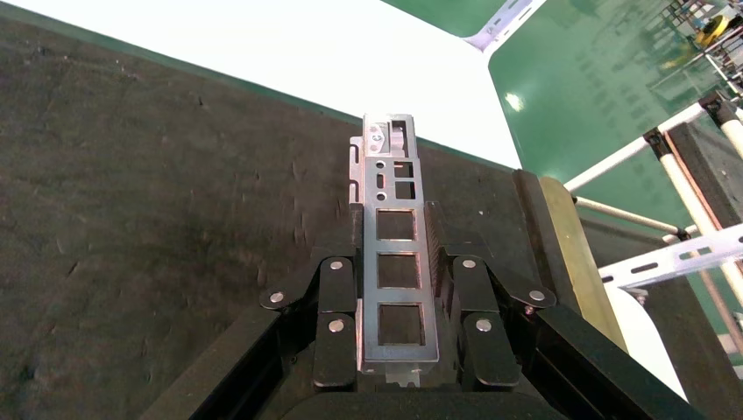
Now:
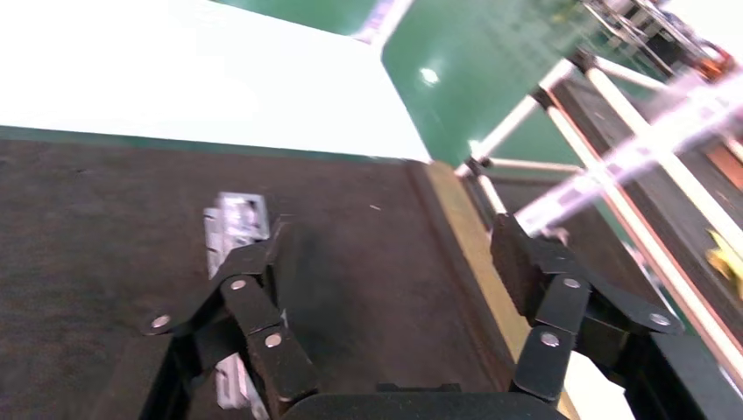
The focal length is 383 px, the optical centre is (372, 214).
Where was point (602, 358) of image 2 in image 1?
on the gripper
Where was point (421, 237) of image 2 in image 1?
[525, 256]
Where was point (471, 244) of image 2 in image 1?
[580, 281]
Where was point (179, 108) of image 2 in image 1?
[290, 74]
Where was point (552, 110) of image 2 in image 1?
[667, 157]
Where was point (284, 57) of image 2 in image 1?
[396, 46]
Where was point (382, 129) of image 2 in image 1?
[480, 138]
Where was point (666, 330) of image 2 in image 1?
on the gripper
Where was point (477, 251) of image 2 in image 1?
[584, 287]
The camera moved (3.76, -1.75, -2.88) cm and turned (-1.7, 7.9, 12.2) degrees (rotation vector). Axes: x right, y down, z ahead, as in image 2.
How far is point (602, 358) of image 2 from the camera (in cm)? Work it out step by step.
Match in image 1: it moves with the camera, so can't triangulate
Depth ≈ 10.6 cm
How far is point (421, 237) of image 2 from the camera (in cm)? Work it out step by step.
Match in image 1: (525, 256)
Lens distortion: small
With the camera's turn undone = (525, 256) rotated by (1.7, -7.9, -12.2) degrees = (471, 217)
Parallax in x = 471 - 421 = 50 px
Pixels from centre = 471 - 372 = 99 px
Depth = (focal length × move right - pixels from centre × move ahead) / parallax = (383 × 3.76 - 99 × (-2.88)) / 50 = (1440.08 - (-285.12)) / 50 = 1725.2 / 50 = 34.5 cm
